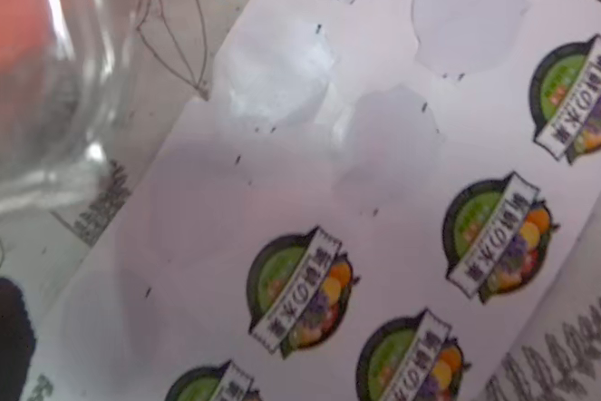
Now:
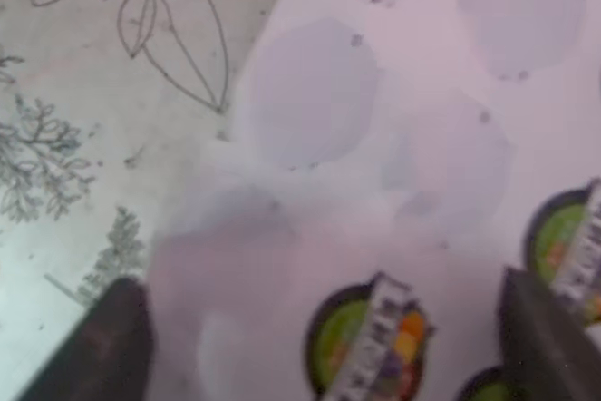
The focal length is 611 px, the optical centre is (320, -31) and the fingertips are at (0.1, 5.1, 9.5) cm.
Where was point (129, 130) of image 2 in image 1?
[123, 97]
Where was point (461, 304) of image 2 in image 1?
[383, 262]
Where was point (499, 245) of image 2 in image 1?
[423, 217]
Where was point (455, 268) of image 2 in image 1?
[382, 231]
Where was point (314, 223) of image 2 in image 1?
[268, 178]
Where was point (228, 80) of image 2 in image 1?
[206, 62]
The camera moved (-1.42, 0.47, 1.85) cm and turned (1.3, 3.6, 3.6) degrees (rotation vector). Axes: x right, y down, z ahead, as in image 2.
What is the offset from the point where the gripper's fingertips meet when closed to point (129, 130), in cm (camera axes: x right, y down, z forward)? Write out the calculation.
Match in image 1: (123, 97)
Lens distortion: small
Corrected for the turn = (123, 97) rotated by (-1.3, -3.6, -3.6) degrees = (88, 128)
Shift in x = 88 - 129 = -41 px
Pixels from centre = 88 - 320 = -232 px
Depth = (focal length * move right - pixels from centre * move ahead) / shift = (611 * (-1.42) - (-232) * 1.85) / (-41) = (-867.62 - (-429.2)) / (-41) = -438.42 / (-41) = 10.7 cm
Right of the camera: about -3.3 cm
Down from the camera: about 2.6 cm
Offset = (right, down, depth) - fingertips = (-3.3, 2.6, 10.7) - (0.1, 5.1, 9.5) = (-3.4, -2.5, 1.2) cm
Between the fingers? no
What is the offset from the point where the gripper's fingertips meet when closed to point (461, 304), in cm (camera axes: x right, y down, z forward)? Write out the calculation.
Match in image 1: (383, 262)
Lens distortion: small
Corrected for the turn = (383, 262) rotated by (-1.3, -3.6, -3.6) degrees = (364, 274)
Shift in x = 364 - 461 = -97 px
Pixels from centre = 364 - 320 = 44 px
Depth = (focal length * move right - pixels from centre * move ahead) / shift = (611 * (-1.42) - 44 * 1.85) / (-97) = (-867.62 - 81.4) / (-97) = -949.02 / (-97) = 9.8 cm
Right of the camera: about 2.3 cm
Down from the camera: about 5.0 cm
Offset = (right, down, depth) - fingertips = (2.3, 5.0, 9.8) - (0.1, 5.1, 9.5) = (2.2, -0.1, 0.3) cm
Between the fingers? maybe
